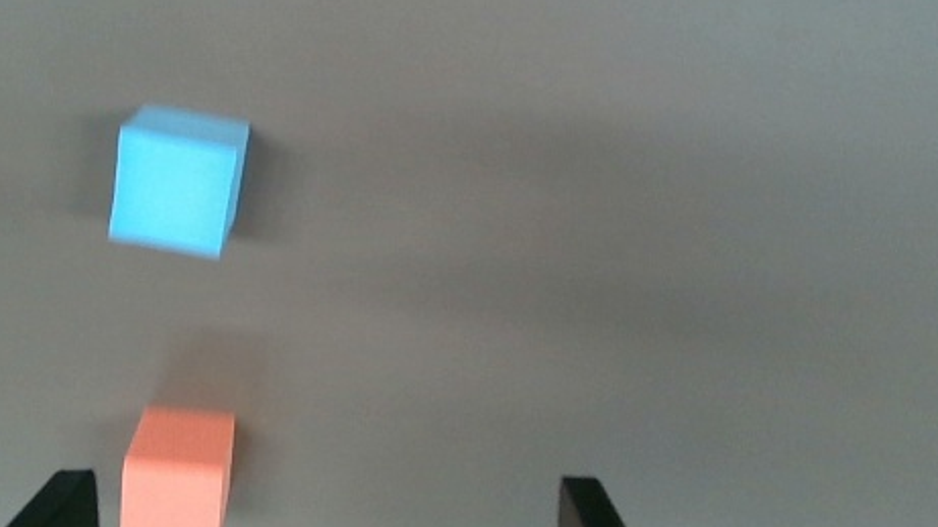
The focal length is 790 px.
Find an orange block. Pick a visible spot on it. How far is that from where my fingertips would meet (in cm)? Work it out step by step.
Where the fingertips would meet: at (335, 493), depth ≈ 16.4 cm
Orange block: at (178, 481), depth ≈ 47.9 cm
Forward = object depth - fingertip depth = 47.9 - 16.4 = 31.5 cm
Right of the fingertips ≈ -11.7 cm
Down from the fingertips ≈ 10.8 cm
Straight-line distance = sqrt(forward^2 + right^2 + down^2) = sqrt(31.5^2 + (-11.7)^2 + 10.8^2) = 35.3 cm
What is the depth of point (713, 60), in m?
0.473
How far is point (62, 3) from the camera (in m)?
0.437
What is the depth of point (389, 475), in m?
0.555
